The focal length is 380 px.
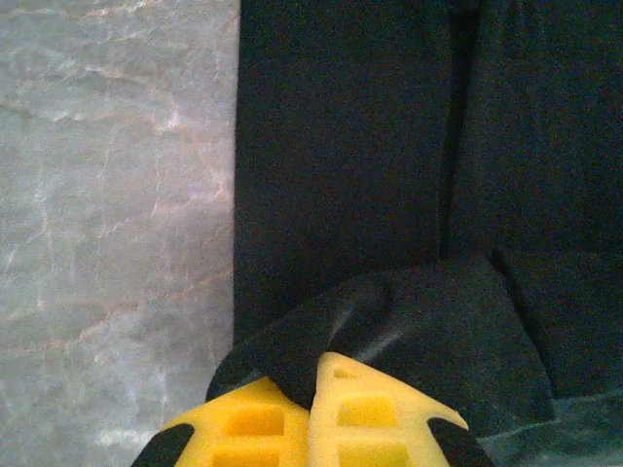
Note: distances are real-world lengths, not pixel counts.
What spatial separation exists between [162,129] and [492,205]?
16.7cm

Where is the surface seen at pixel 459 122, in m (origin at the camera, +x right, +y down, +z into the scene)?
(0.080, -0.059, 0.198)

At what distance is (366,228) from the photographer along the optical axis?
0.606 ft

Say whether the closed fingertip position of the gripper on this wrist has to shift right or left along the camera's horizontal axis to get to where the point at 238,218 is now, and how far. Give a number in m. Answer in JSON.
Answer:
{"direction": "left", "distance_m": 0.032}

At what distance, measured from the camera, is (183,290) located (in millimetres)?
169

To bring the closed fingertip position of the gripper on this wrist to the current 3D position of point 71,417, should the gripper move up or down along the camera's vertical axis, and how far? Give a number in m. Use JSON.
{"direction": "down", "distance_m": 0.041}

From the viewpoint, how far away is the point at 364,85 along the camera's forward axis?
0.613 feet

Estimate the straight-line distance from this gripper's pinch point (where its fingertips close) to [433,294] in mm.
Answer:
65

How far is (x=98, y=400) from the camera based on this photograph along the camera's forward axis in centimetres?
16.0

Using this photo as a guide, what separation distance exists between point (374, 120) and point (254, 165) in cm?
6.3

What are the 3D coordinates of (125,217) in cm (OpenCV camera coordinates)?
(-7.8, -0.7, 16.3)

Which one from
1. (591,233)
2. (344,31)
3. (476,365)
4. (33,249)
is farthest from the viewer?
(591,233)

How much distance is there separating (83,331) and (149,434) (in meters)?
0.053

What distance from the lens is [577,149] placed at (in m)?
0.218

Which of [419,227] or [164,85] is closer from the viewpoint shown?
[164,85]

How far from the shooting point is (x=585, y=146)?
0.722 ft

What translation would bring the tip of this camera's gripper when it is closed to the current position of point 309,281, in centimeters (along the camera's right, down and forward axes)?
(0.0, -1.3, 8.5)

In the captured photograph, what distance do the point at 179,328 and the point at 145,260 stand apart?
0.033 meters

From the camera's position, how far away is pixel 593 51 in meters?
0.220

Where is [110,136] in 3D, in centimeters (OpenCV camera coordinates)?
(-8.4, -4.2, 16.2)

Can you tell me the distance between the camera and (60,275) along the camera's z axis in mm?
157

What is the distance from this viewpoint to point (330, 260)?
18.1 centimetres

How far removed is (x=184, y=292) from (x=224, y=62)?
0.346 ft

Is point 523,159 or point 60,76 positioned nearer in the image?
point 60,76

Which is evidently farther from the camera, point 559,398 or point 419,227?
point 419,227

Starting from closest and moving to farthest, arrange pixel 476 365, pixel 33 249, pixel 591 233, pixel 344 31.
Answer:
pixel 476 365
pixel 33 249
pixel 344 31
pixel 591 233

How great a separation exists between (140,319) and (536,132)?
22.4cm
